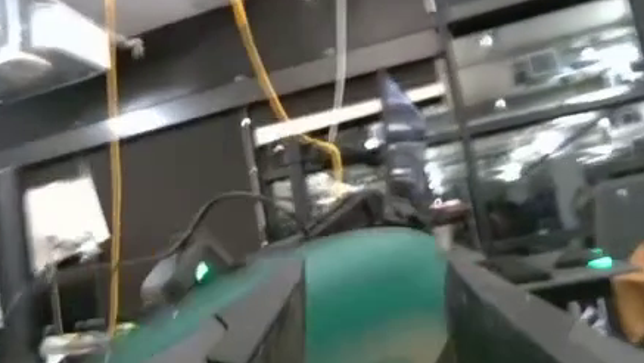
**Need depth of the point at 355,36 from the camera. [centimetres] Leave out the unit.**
358.2

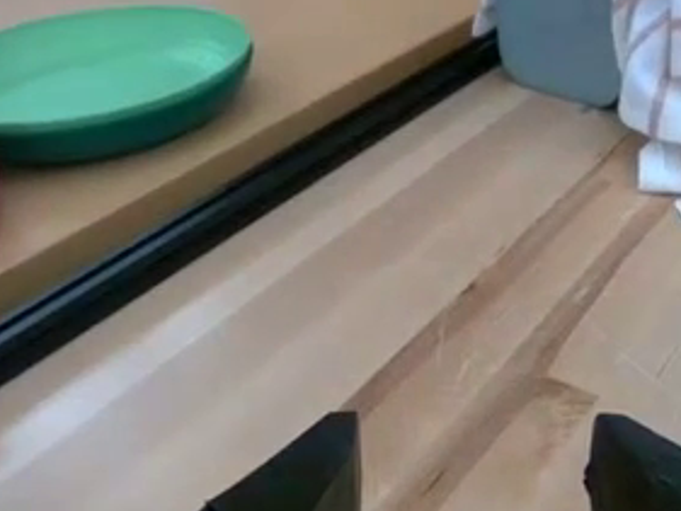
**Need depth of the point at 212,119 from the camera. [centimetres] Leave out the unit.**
60.1

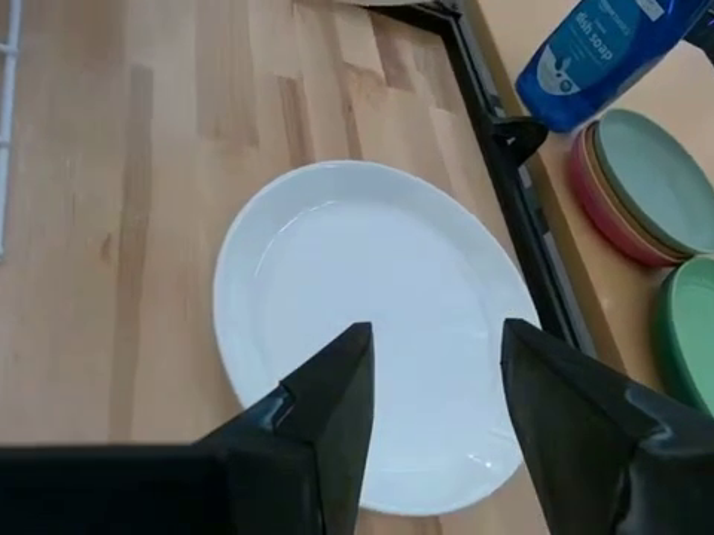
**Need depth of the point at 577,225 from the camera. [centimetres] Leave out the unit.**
49.8

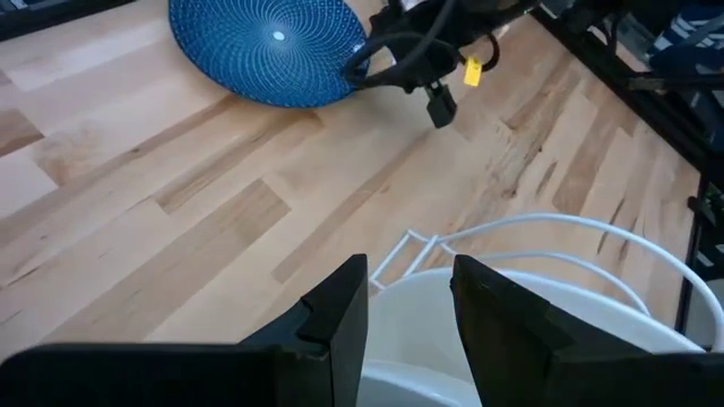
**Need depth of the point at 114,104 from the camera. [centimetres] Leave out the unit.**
32.2

